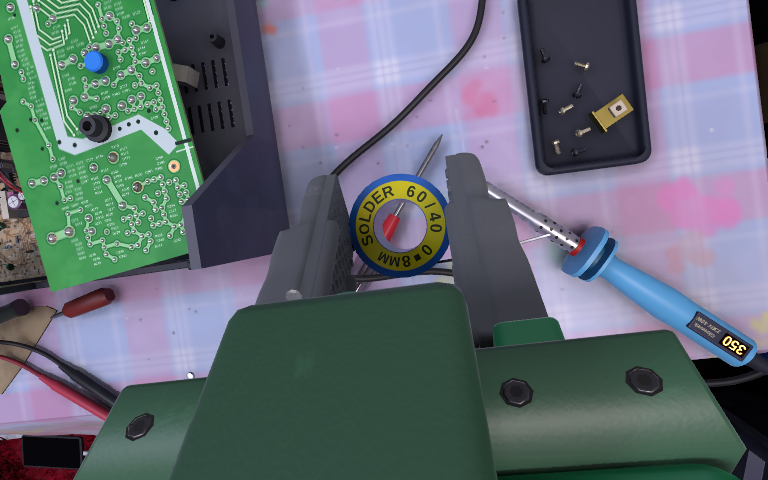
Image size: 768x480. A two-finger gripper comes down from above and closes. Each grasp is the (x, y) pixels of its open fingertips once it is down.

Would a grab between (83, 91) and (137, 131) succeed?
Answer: No

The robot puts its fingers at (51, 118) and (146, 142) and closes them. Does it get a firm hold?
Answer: Yes

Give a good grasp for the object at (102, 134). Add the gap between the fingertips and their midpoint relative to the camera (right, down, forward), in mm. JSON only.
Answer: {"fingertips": [[51, 128], [146, 131]], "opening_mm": 57, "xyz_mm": [-157, -60, 246]}

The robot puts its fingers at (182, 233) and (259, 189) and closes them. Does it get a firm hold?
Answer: Yes

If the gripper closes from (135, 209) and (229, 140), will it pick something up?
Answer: No

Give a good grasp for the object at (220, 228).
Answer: [[177, 266], [268, 192]]

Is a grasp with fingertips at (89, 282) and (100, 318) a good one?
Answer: Yes

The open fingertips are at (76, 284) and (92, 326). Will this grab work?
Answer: Yes

